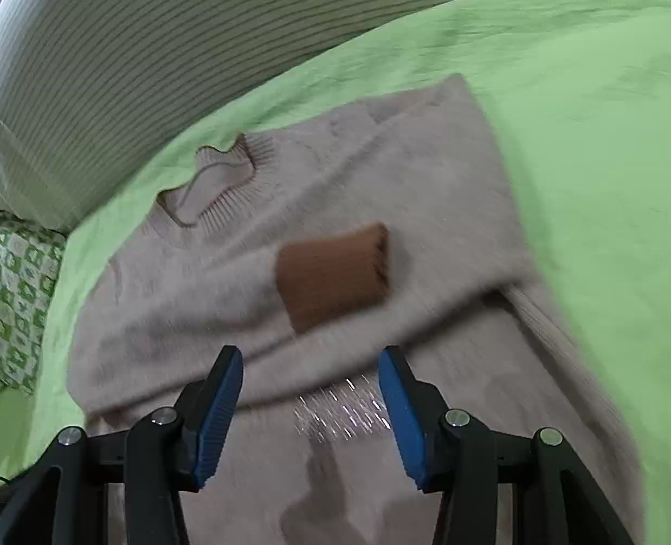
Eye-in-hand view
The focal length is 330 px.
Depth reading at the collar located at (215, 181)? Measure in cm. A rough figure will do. ~27 centimetres
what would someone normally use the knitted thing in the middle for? it's worn on the upper body to keep warm.
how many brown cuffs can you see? there's just one brown cuff in view.
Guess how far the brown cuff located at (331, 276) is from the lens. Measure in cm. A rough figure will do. ~18 centimetres
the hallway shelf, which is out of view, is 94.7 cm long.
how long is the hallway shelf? 94.7 cm
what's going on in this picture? a robot gripper with two fingers is over a partly folded greyish beige sweater lying on a light green sheet.
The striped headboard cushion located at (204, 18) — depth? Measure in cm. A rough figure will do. ~23 centimetres
